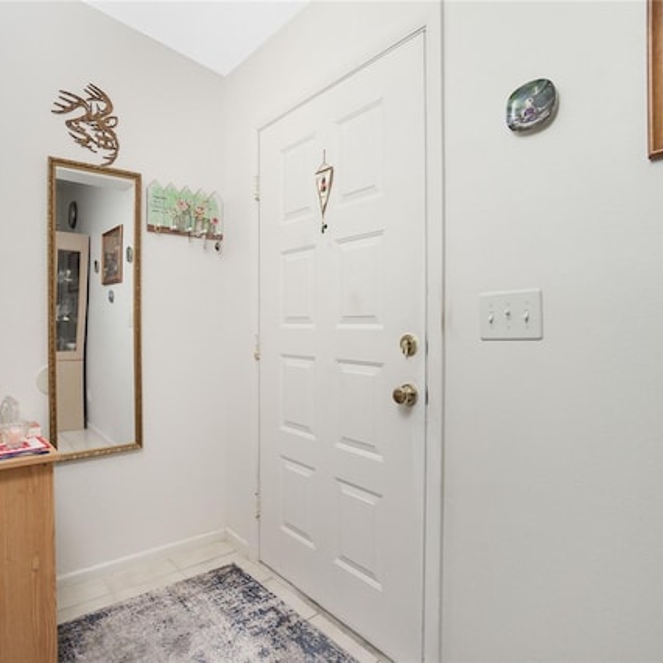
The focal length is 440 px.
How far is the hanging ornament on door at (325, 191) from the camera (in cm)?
171.5
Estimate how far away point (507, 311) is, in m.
1.187
